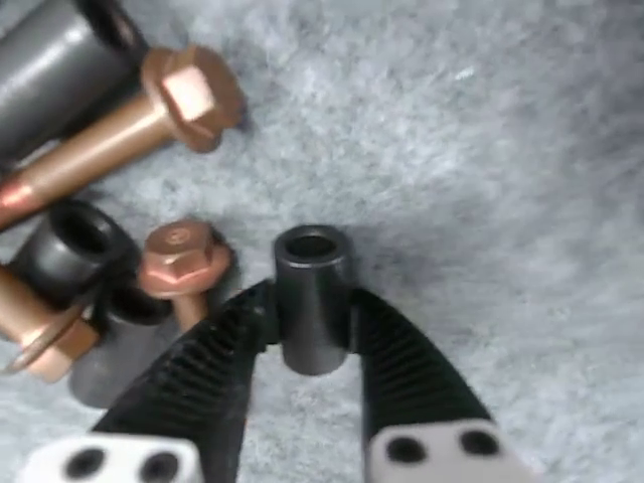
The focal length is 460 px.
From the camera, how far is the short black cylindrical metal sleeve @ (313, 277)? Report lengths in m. Roughly 0.104 m.
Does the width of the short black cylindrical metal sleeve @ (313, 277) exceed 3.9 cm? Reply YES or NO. NO.
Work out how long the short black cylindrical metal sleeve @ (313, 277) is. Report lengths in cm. Roughly 4.0 cm.
